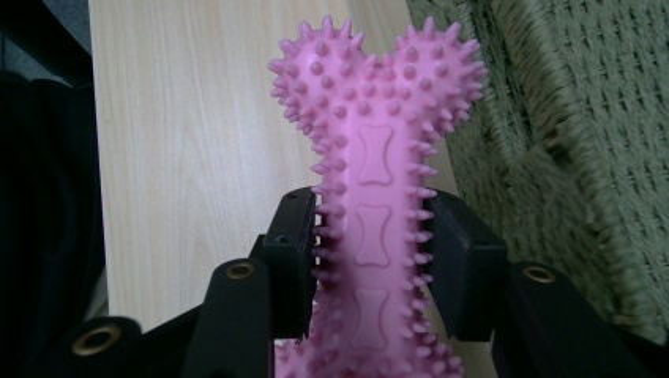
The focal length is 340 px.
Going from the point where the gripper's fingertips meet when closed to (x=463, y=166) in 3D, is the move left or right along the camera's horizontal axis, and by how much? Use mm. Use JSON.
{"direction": "right", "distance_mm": 69}

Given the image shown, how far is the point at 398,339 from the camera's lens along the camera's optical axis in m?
0.073

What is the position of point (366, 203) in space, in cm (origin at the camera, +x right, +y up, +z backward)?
(0.7, -0.3, -7.7)

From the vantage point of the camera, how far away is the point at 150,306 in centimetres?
22.8

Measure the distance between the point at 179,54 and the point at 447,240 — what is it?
0.260 m

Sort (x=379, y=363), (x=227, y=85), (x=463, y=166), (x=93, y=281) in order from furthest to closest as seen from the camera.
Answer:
(x=93, y=281) → (x=227, y=85) → (x=463, y=166) → (x=379, y=363)

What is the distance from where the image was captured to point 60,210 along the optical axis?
0.305 metres

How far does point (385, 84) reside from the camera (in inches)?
3.14

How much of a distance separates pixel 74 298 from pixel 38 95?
8.31 inches

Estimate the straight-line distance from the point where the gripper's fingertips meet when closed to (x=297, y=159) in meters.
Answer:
0.130

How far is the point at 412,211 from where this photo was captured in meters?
0.076

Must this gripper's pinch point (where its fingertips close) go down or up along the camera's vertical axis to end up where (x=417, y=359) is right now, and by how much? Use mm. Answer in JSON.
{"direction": "down", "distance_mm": 30}

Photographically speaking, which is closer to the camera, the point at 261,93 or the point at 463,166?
the point at 463,166

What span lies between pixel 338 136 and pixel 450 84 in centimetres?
2.9

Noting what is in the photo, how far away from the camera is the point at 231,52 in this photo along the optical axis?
0.255m

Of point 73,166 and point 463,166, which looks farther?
point 73,166

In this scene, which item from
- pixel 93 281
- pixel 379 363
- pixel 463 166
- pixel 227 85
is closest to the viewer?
pixel 379 363

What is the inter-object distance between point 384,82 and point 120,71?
0.261 metres

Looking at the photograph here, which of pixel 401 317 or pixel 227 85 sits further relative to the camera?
pixel 227 85

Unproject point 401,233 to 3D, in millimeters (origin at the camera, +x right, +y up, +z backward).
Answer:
(15, -10, -76)

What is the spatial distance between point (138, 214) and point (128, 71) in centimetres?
11.2

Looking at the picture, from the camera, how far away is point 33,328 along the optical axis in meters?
0.288

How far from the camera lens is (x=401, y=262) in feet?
0.244

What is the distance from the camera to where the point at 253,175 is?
236 millimetres

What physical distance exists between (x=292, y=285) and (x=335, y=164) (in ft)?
0.092

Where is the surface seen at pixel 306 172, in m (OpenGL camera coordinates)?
(-0.018, 0.011, -0.233)

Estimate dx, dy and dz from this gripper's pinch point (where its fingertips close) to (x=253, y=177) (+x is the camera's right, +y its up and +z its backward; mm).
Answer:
(-64, 14, -124)
